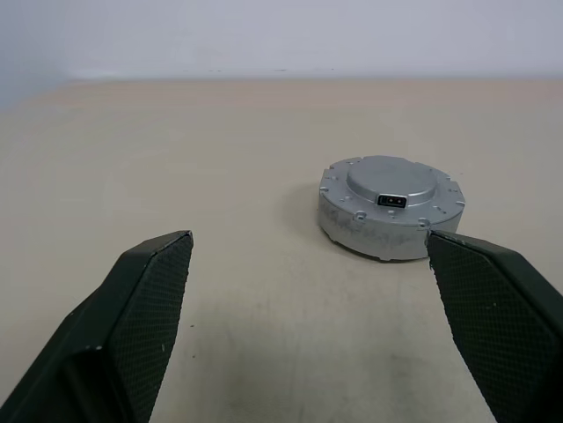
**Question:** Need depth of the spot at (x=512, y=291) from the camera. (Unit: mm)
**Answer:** approximately 66 millimetres

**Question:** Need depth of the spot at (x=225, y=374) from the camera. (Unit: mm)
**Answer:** approximately 141 millimetres

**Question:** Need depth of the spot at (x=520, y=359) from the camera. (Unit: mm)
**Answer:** approximately 64 millimetres

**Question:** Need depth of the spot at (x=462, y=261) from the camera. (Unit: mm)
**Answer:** approximately 83 millimetres

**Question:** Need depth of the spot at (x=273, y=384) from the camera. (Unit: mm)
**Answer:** approximately 138 millimetres

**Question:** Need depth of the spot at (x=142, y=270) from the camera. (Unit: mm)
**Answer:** approximately 69 millimetres

